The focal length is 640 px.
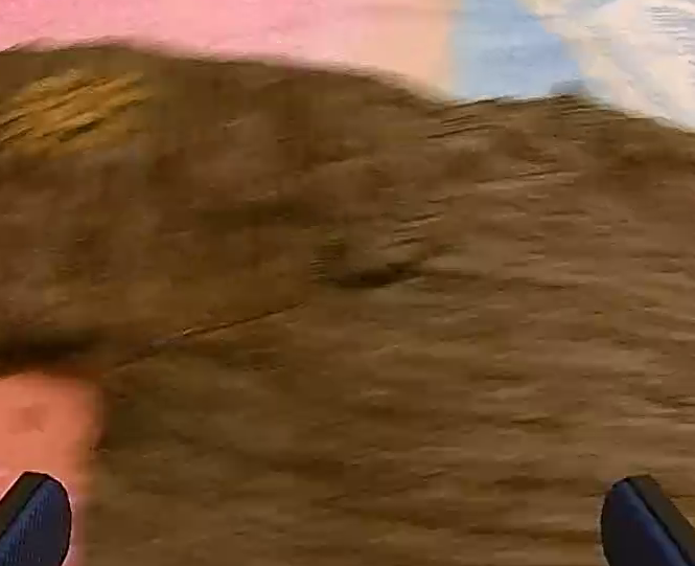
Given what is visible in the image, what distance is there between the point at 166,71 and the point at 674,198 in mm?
212

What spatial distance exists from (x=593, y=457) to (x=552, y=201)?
101 mm

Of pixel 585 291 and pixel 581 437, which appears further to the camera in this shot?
pixel 585 291

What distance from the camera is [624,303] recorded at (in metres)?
0.20

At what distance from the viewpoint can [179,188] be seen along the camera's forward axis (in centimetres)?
19.2

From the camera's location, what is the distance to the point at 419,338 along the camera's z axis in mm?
176

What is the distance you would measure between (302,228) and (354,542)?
0.09 metres

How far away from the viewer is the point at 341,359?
0.17 meters

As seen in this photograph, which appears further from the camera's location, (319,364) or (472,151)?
(472,151)

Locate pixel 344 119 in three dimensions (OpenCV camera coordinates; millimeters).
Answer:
(-1, -58, 224)

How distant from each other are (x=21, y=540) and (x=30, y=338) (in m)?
0.07

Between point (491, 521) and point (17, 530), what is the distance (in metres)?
0.11

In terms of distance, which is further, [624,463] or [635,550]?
[624,463]

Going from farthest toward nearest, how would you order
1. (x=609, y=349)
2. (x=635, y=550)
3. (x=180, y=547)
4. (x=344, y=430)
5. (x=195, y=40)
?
(x=195, y=40), (x=609, y=349), (x=344, y=430), (x=180, y=547), (x=635, y=550)

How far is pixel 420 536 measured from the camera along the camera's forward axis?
5.54 inches

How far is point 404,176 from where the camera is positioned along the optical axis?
0.21m

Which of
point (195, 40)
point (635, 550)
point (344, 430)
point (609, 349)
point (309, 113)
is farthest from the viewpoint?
point (195, 40)

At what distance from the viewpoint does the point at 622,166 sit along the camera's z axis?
25.0 cm

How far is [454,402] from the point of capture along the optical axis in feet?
0.54

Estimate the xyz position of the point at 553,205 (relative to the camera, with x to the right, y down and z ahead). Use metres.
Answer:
(0.075, -0.028, 0.223)

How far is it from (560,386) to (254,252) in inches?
3.75

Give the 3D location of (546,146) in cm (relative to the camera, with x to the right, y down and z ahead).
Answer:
(8.0, -5.4, 24.5)

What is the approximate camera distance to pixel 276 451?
5.80 inches
